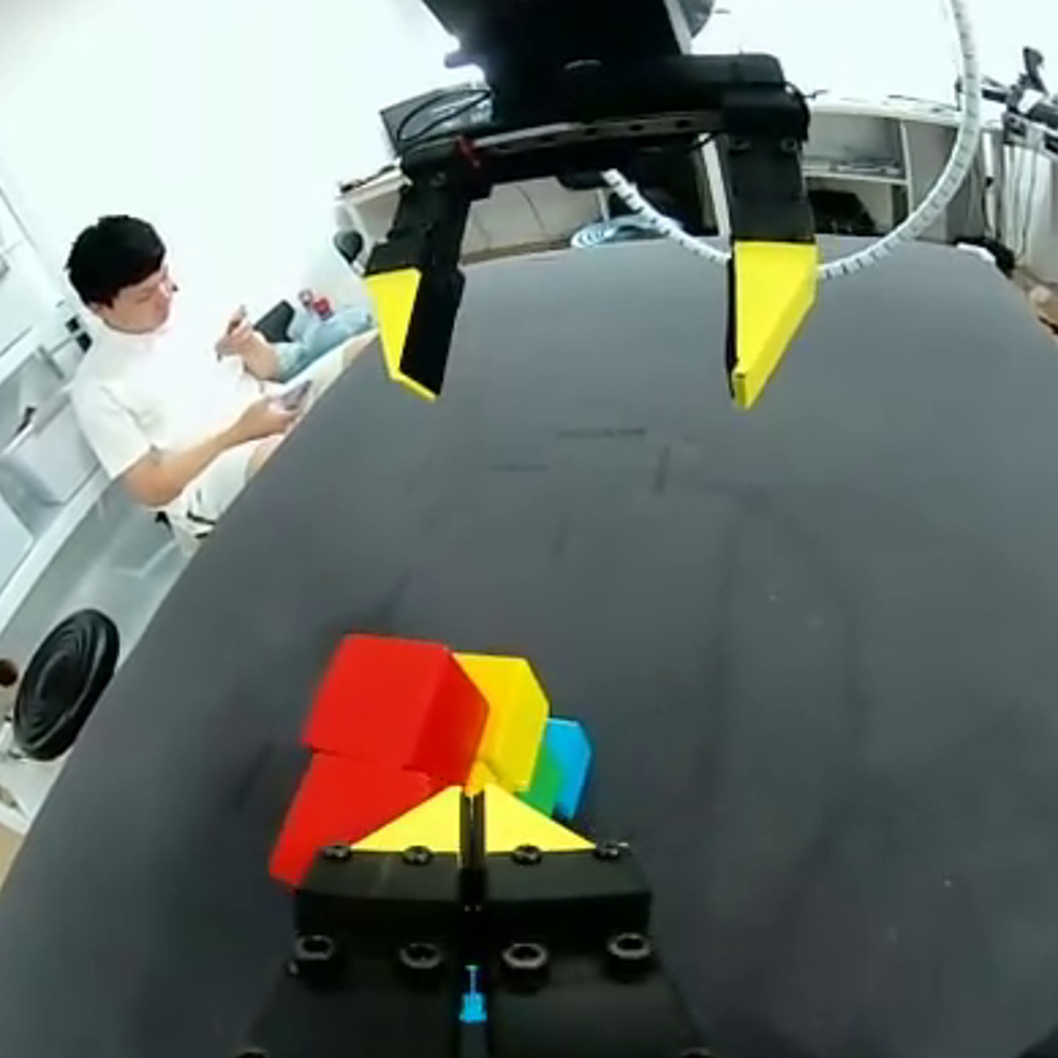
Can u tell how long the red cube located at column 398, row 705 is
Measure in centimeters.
4 centimeters

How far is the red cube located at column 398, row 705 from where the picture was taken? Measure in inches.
5 inches

